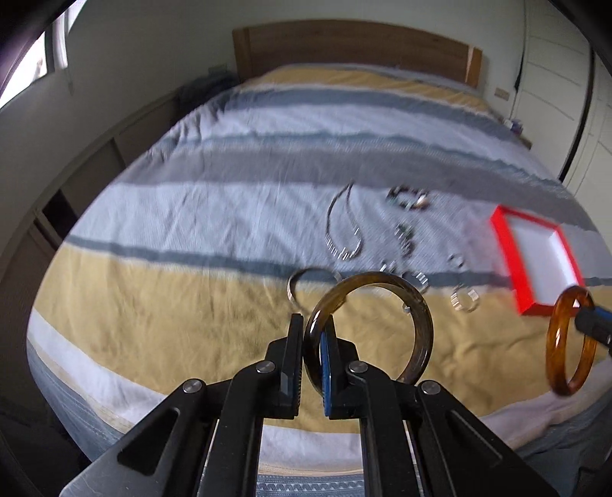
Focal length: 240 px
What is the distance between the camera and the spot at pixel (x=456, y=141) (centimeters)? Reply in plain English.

Seen from the camera, the spot at pixel (x=456, y=141) lies at a depth of 58.5 centimeters.

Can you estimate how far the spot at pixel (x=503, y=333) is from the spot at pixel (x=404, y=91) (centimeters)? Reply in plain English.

Measured in 3D, the distance from the spot at pixel (x=404, y=91) to the spot at pixel (x=503, y=333) is 132.1 centimeters.

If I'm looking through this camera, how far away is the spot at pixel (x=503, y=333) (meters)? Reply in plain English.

The spot at pixel (x=503, y=333) appears at a camera distance of 0.220 meters.

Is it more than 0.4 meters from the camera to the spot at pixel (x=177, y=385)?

No.

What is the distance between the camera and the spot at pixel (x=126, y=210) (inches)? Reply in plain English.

From the lens, the spot at pixel (x=126, y=210) is about 15.0 inches away.

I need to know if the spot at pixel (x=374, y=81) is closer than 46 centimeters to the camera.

No.

